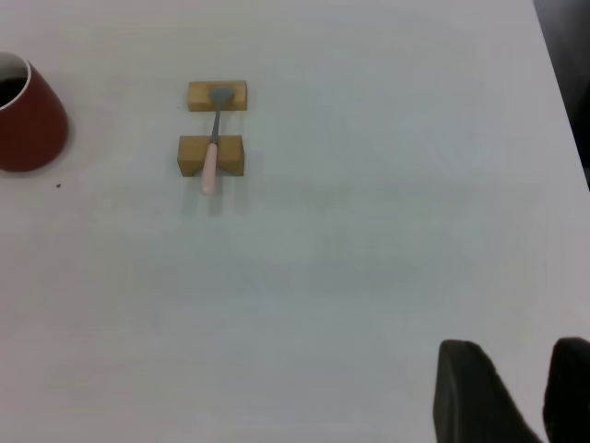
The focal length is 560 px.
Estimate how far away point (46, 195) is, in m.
0.546
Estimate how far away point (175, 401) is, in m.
0.447
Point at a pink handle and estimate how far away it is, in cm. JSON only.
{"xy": [207, 179], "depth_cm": 50.2}
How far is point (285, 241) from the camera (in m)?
0.519
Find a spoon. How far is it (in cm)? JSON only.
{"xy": [222, 94], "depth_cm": 59.5}
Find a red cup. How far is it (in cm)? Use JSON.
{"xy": [33, 119], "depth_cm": 50.8}
